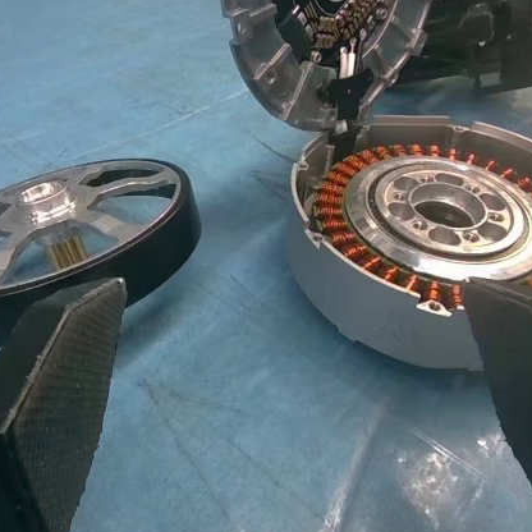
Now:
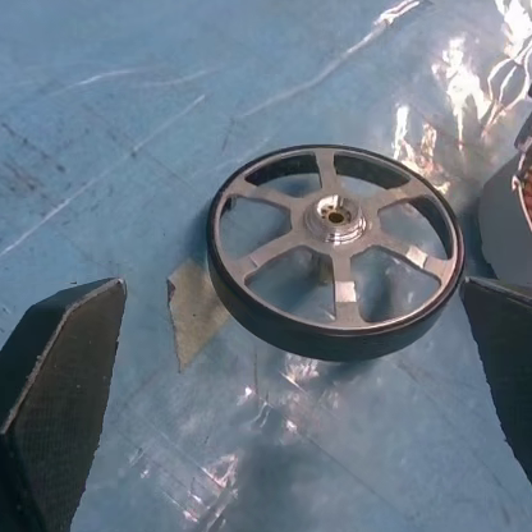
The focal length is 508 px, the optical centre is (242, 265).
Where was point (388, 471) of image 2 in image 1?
hidden
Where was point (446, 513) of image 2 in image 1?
out of view
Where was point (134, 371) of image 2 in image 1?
out of view
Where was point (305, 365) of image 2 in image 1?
hidden
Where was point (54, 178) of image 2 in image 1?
out of view
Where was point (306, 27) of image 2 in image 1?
[163, 94]
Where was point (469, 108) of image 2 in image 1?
hidden
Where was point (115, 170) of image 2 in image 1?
out of view
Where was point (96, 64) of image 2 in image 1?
out of view
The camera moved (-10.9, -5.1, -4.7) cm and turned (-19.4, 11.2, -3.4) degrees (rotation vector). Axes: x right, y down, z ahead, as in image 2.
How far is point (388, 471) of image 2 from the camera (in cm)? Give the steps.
Same point in image 1: hidden, so can't triangulate
Depth ~ 16.0 cm
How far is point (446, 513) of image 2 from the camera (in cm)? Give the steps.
Same point in image 1: out of view, so can't triangulate
Depth ~ 15.8 cm
